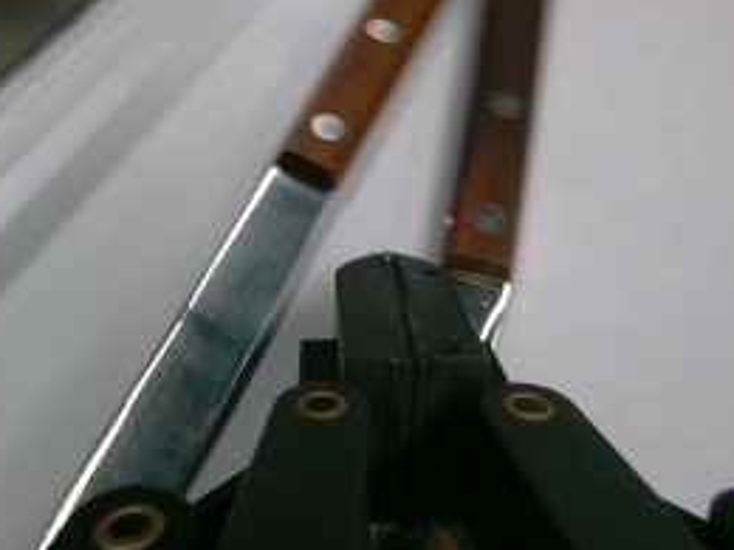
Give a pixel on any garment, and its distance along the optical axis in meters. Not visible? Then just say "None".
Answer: None
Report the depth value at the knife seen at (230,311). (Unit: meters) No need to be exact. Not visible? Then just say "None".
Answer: 0.11 m
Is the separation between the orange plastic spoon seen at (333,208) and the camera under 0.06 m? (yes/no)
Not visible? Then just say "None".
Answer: None
